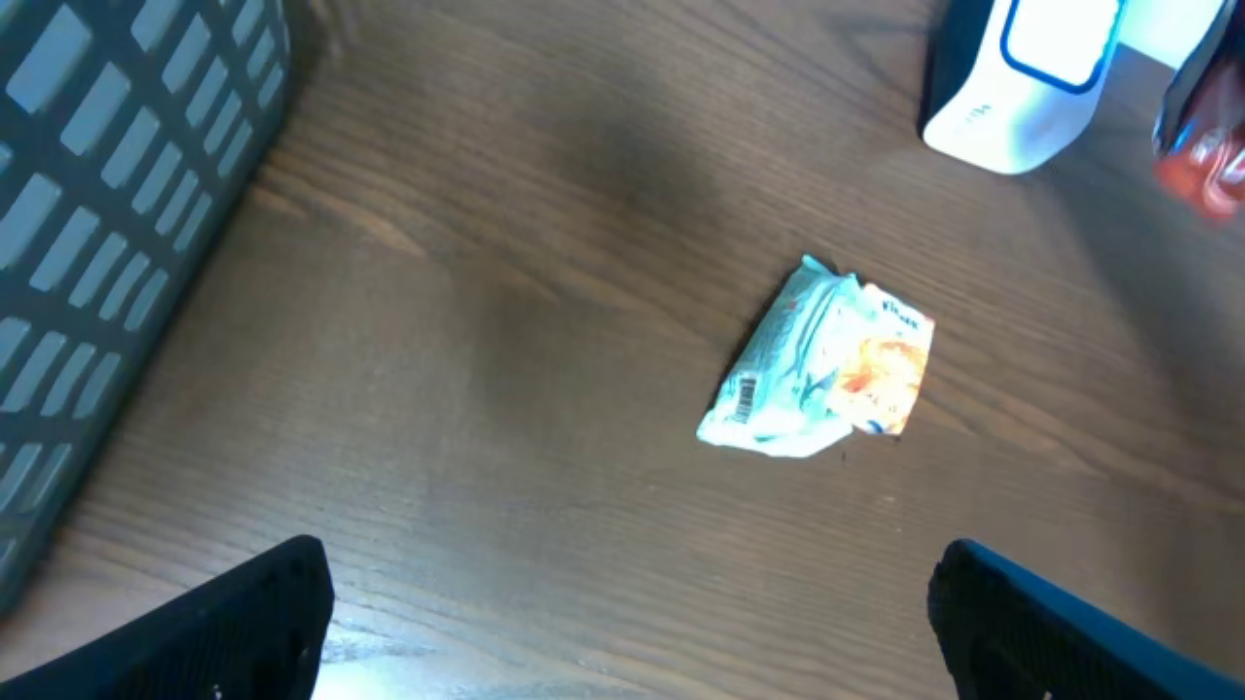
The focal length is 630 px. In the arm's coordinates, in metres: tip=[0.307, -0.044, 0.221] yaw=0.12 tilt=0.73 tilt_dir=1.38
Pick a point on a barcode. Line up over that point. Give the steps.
Barcode: pixel (742, 417)
Going straight down, the gripper lands at: (498, 520)
Error right in the picture ≈ 0.122 m
Error up in the picture ≈ 0.055 m
Picture right, in the arm's axes = (cos(yaw), sin(yaw)) = (cos(0.12), sin(0.12)) = (0.993, 0.120)
Picture up, in the arm's axes = (-sin(yaw), cos(yaw)) = (-0.120, 0.993)
Move = error right × picture right + error up × picture up = 0.122 × (0.993, 0.120) + 0.055 × (-0.120, 0.993) = (0.115, 0.069) m
New position = tip + move = (0.307, -0.044) + (0.115, 0.069) = (0.422, 0.025) m
Distance to move = √(0.115² + 0.069²) = 0.134 m
Lined up to begin with (within 0.02 m)? 0.134 ≥ 0.02, so no
